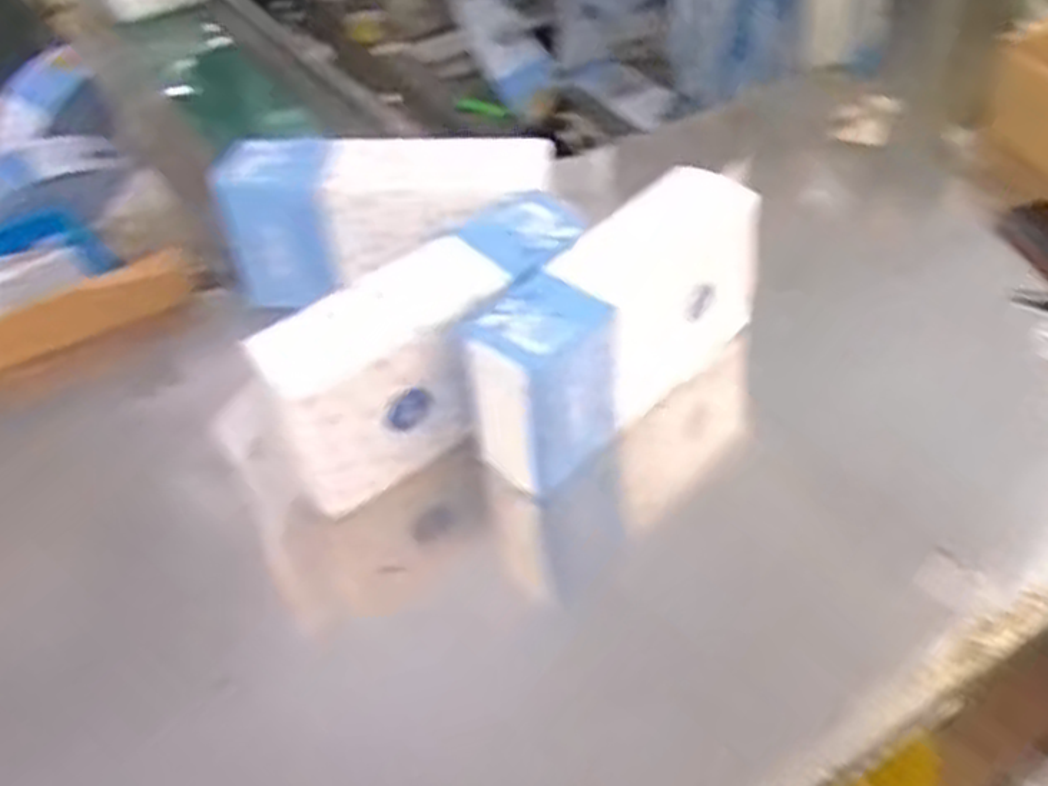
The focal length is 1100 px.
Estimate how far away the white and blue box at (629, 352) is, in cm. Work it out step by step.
Edge pixels: (476, 434), (759, 207)
Physical size ≈ 33.6 cm
Size in pixels = √((759 - 476)² + (434 - 207)²) = 363 px
Distance = focal length × physical size / size in pixels = 1100 × 33.6 / 363 = 101.8 cm
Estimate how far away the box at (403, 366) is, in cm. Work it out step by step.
Edge pixels: (266, 394), (584, 220)
Physical size ≈ 32.9 cm
Size in pixels = √((584 - 266)² + (394 - 220)²) = 362 px
Distance = focal length × physical size / size in pixels = 1100 × 32.9 / 362 = 100.0 cm
